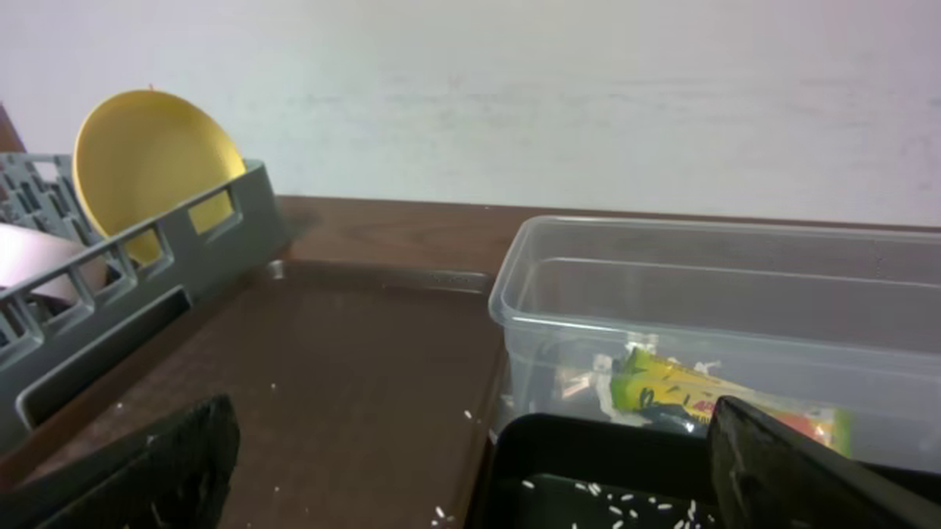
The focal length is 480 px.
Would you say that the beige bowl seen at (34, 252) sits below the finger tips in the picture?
No
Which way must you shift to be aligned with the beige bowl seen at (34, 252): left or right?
Left
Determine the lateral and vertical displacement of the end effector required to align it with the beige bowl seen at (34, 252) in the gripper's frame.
334 millimetres to the left, 72 millimetres down
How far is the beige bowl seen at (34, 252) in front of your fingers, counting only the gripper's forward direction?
259 millimetres
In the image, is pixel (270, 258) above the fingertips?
Yes
